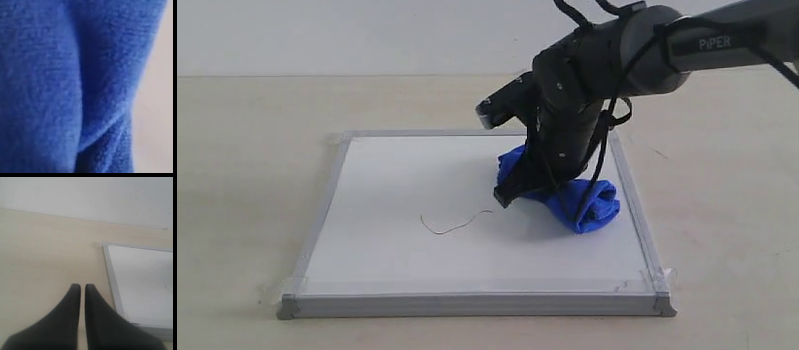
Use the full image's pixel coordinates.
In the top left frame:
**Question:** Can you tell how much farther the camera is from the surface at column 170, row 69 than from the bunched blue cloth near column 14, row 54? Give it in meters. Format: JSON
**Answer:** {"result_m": 0.062}

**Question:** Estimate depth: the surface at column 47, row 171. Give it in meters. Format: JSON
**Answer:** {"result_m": 0.085}

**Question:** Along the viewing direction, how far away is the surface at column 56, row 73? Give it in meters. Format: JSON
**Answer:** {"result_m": 0.088}

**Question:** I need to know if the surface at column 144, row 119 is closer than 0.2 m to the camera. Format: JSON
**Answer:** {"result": true}

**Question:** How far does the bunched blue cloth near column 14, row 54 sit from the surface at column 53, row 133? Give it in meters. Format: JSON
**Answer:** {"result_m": 0.018}

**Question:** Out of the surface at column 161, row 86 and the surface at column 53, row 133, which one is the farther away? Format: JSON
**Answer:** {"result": "surface at column 161, row 86"}

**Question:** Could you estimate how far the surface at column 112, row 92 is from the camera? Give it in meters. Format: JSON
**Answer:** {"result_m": 0.100}

